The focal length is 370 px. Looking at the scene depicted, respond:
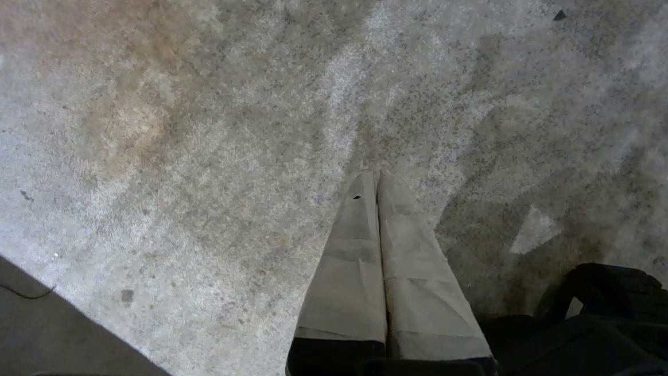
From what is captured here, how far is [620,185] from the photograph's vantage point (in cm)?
46.2

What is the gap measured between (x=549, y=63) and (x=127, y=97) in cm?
50.8

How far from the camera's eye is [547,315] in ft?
1.64

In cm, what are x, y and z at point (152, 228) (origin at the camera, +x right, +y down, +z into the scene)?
(-24.3, 5.5, 49.9)

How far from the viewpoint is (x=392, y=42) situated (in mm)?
436

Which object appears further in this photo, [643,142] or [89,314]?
[89,314]

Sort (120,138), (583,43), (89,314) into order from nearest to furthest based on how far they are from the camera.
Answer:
(583,43), (120,138), (89,314)

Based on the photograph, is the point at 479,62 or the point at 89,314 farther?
the point at 89,314

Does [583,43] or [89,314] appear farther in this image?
[89,314]

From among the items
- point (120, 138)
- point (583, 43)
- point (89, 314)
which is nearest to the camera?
point (583, 43)

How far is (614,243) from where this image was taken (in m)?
0.48

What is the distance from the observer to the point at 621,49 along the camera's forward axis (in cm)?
42.6

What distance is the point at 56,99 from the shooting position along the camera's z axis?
468 mm

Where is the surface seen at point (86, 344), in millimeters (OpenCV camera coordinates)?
(-368, 234, 546)

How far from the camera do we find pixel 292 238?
49.3 cm

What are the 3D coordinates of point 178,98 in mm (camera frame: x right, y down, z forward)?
(-191, -109, 459)

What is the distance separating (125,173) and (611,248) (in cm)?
64.6

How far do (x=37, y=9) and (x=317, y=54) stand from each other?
33.0 centimetres

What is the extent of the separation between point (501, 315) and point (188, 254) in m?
0.44

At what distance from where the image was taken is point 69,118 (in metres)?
0.47

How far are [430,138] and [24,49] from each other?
1.646 ft

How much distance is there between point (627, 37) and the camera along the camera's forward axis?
0.42 meters

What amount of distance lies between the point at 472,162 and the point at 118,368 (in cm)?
58.9
